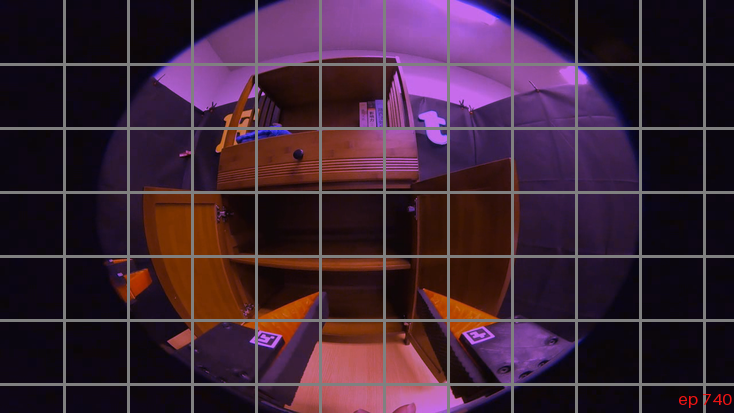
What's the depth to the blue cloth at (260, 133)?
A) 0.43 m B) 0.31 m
A)
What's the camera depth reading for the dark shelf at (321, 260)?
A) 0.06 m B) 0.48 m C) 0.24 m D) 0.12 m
B)
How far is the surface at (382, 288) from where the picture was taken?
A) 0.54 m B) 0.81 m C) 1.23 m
B)
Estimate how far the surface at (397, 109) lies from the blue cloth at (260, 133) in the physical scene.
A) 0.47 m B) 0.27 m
A)
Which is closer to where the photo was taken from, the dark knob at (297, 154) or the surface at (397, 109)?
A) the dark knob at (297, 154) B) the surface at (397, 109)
A)
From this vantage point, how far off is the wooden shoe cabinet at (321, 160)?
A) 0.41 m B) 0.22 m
A)
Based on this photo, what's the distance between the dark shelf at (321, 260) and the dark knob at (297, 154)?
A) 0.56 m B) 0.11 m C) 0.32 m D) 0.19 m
C)
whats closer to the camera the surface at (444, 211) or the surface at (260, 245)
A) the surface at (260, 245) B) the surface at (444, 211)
B)
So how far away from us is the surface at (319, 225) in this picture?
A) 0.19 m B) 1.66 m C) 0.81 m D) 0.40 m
C)
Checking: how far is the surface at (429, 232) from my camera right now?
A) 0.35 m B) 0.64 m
A)
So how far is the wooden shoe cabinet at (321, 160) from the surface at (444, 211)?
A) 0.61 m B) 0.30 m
B)
